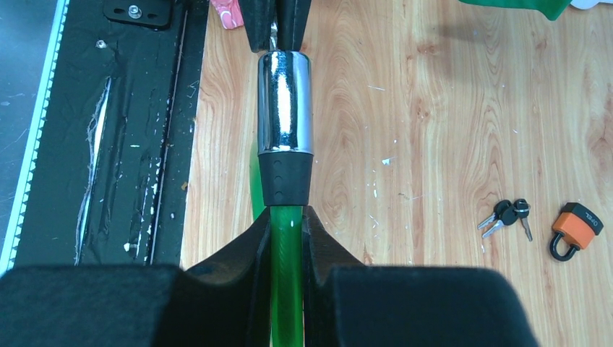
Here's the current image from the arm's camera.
Can you measure the spot at [423, 37] to the spot at [113, 129]? (Unit: cm) Roughly is fine.
about 40 centimetres
Estimate the distance between the camera and the spot at [259, 282]. (Unit: cm) Roughly is fine.
about 8 centimetres
how far away is the spot at [259, 282] from the spot at [438, 113]
(Unit: cm) Roughly is fine.
about 38 centimetres
What's the range from the camera to the spot at [345, 21]? (Unit: cm) Roughly is fine.
about 40 centimetres
What's the camera's distance to the spot at [113, 129]? (Unit: cm) Roughly is fine.
about 33 centimetres
